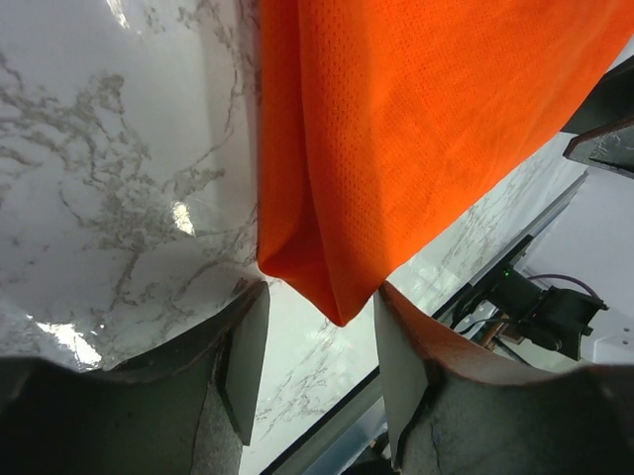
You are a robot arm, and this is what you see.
Which direction, left or right, aligns the end effector with the orange cloth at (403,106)?
Answer:
Right.
What distance along the pointing axis separates the jaws from the orange cloth? Give it in inches.
Answer:
The orange cloth is 0.6 in ahead.
